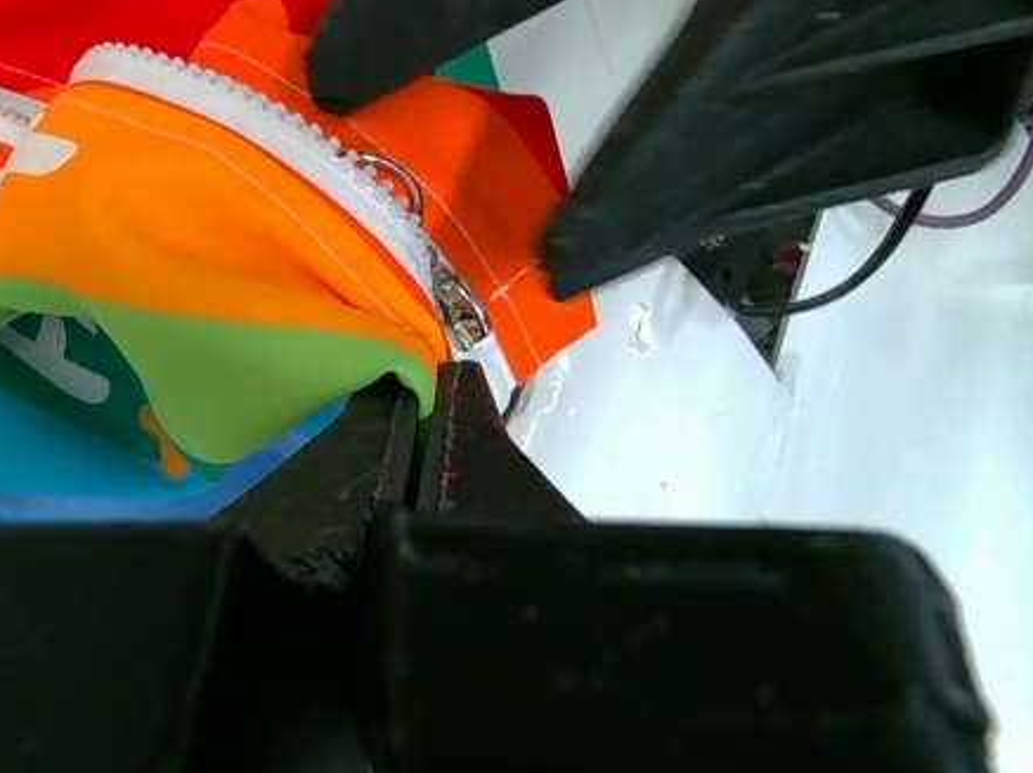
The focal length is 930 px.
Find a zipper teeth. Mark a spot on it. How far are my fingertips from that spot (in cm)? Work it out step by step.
Where the fingertips would meet: at (432, 377), depth ≈ 14.9 cm
Zipper teeth: at (268, 124), depth ≈ 14.3 cm
Ahead = object depth - fingertip depth = 14.3 - 14.9 = -0.6 cm
Right of the fingertips ≈ -2.5 cm
Down from the fingertips ≈ -4.0 cm
Total distance = sqrt(ahead^2 + right^2 + down^2) = sqrt((-0.6)^2 + (-2.5)^2 + (-4.0)^2) = 4.8 cm
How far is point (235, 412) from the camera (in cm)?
12.8
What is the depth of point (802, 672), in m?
0.031
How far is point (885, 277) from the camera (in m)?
0.519
